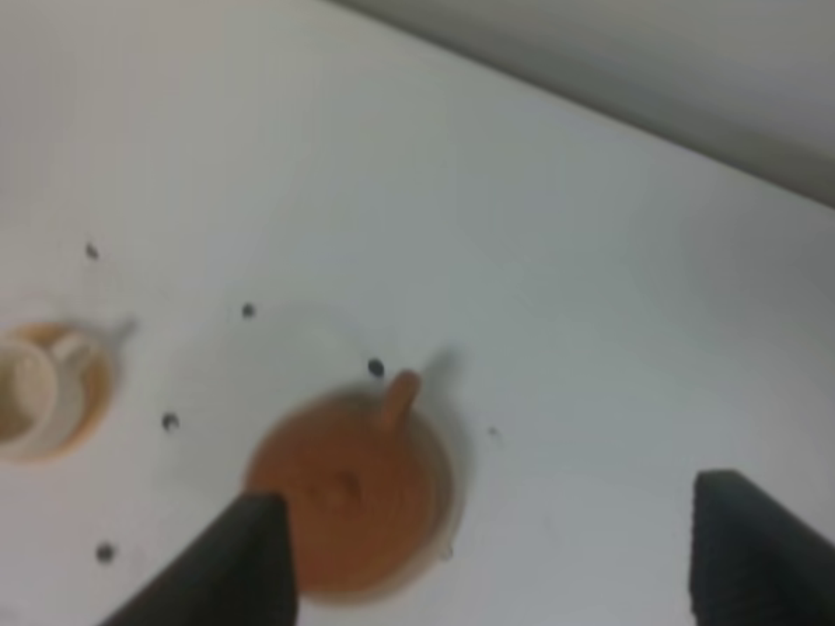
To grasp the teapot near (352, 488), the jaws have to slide left.
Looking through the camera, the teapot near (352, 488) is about 384 mm away.
